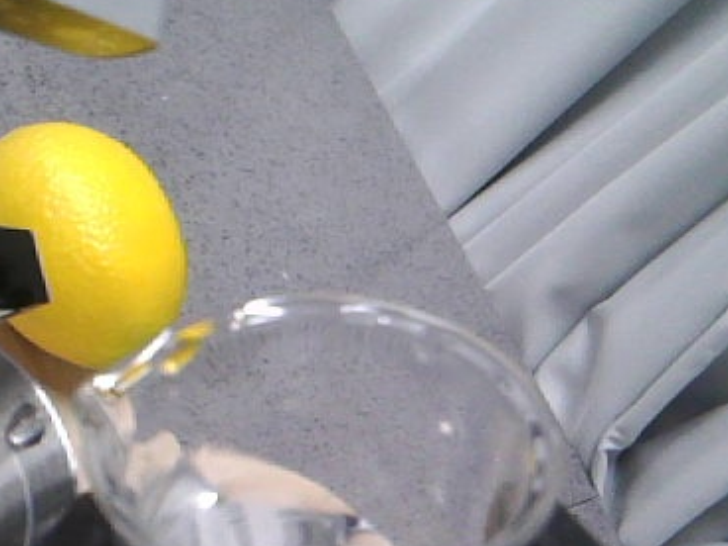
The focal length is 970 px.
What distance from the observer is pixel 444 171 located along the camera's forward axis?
0.66 metres

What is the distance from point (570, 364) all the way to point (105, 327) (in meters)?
0.39

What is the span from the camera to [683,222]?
1.885ft

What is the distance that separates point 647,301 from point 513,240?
3.79 inches

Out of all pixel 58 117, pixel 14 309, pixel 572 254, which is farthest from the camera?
pixel 572 254

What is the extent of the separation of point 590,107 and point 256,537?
0.53m

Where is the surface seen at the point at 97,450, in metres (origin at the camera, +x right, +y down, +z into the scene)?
(-0.031, 0.021, 0.113)

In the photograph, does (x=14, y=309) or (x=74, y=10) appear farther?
(x=14, y=309)

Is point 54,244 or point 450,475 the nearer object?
point 450,475

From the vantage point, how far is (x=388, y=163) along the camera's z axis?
641mm

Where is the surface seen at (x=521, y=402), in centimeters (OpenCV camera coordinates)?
(2.3, 1.9, 14.2)

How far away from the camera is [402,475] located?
0.483 ft

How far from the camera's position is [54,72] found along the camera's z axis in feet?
1.45

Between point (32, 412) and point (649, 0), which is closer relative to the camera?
point (32, 412)

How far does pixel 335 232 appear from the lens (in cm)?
54.3

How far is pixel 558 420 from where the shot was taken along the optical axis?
1.995 feet

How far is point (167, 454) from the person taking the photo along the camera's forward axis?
0.15m

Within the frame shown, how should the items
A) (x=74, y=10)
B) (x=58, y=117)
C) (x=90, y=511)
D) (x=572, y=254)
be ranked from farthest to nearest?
(x=572, y=254)
(x=58, y=117)
(x=74, y=10)
(x=90, y=511)

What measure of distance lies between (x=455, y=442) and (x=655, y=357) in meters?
0.44

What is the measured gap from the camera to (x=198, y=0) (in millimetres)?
581

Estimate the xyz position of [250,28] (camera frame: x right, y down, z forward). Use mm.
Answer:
(-71, -152, 608)

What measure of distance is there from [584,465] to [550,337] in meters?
0.08

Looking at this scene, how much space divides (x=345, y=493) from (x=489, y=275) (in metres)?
0.49
